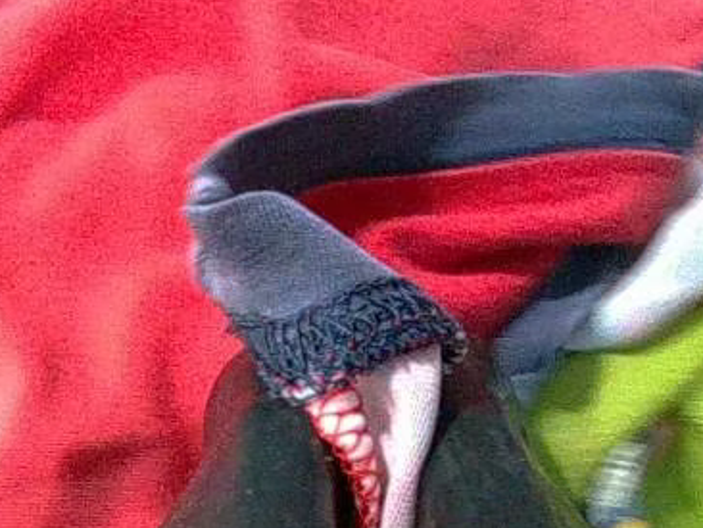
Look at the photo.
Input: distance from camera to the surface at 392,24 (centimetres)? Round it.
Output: 13 centimetres
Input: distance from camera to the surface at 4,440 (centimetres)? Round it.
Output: 9 centimetres
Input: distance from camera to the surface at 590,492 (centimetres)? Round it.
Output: 10 centimetres
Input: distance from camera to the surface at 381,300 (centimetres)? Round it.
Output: 7 centimetres
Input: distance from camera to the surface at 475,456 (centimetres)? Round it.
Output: 7 centimetres
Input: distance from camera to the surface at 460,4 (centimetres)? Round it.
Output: 13 centimetres
